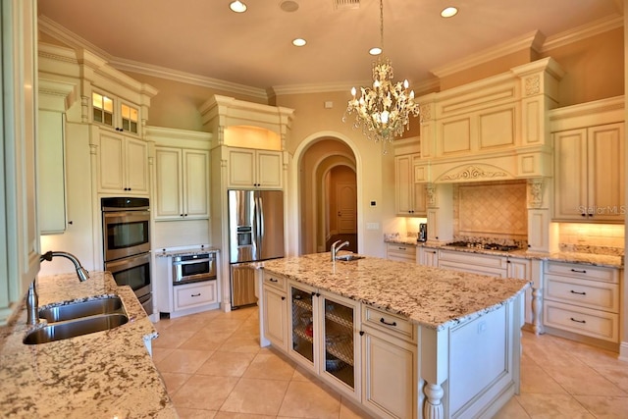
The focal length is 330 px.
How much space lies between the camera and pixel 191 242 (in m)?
4.71

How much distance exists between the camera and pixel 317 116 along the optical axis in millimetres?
5242

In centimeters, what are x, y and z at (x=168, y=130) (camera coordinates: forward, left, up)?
(432, 191, 104)

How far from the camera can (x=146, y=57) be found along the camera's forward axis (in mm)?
4199

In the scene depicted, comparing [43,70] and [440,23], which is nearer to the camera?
[43,70]

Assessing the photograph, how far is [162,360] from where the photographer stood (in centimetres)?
310

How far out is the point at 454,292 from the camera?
2111 millimetres

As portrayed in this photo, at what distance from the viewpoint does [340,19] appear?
132 inches

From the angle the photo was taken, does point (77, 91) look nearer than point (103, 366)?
No

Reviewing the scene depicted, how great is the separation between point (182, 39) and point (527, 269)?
460cm

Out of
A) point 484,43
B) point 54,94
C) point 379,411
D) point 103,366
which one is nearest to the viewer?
point 103,366

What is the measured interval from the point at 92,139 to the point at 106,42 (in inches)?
56.0

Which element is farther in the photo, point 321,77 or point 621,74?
point 321,77

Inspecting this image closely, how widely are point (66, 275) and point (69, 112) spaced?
1.49m

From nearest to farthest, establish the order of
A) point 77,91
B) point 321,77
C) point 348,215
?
point 77,91, point 321,77, point 348,215

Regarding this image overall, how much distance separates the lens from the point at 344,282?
244cm

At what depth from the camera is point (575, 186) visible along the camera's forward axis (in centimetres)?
347

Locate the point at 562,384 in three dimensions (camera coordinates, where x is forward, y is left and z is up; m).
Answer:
(2.61, -1.97, -1.38)

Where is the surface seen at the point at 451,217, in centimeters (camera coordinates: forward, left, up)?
(477, -199, -11)

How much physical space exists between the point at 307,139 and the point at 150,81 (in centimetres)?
236

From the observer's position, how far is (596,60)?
141 inches

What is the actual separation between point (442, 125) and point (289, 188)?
2343mm

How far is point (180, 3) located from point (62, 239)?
2.44m
